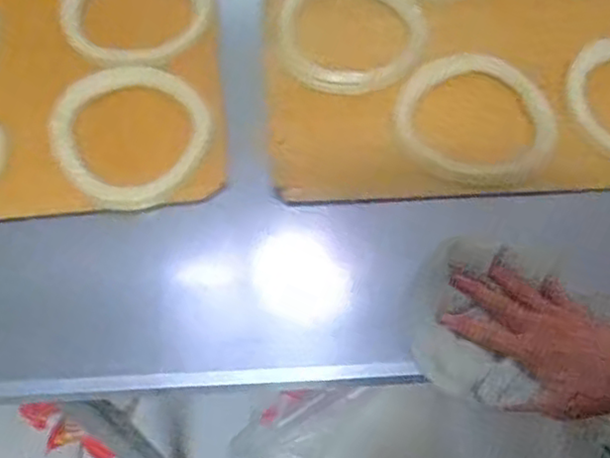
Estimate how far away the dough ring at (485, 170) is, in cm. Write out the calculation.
Opposite edges: (393, 121), (556, 122)
True span ≈ 16.4 cm
Apparent span = √((556 - 393)² + (122 - 121)²) = 163 px
Focal length ≈ 670 px
Depth = focal length · true span / apparent span = 670 · 16.4 / 163 = 67.4 cm
